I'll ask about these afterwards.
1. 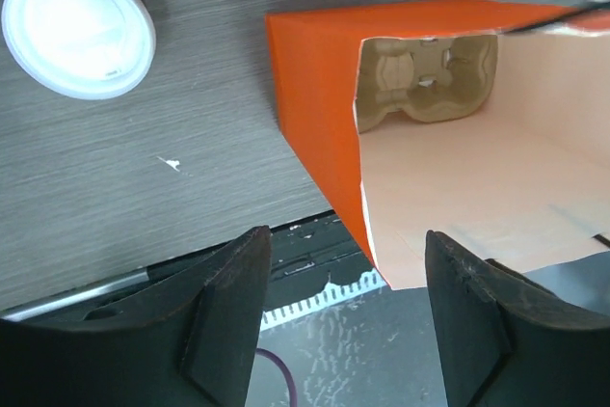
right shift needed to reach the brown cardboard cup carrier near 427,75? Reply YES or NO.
YES
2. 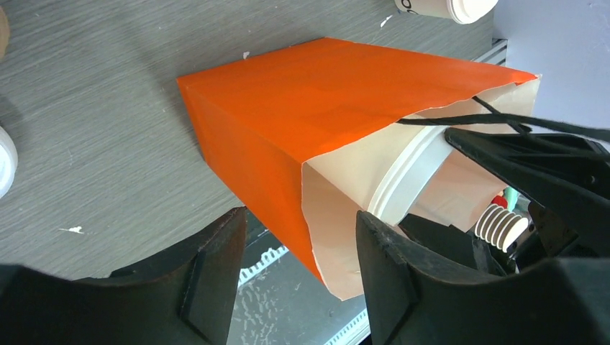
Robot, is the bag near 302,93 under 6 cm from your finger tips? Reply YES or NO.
NO
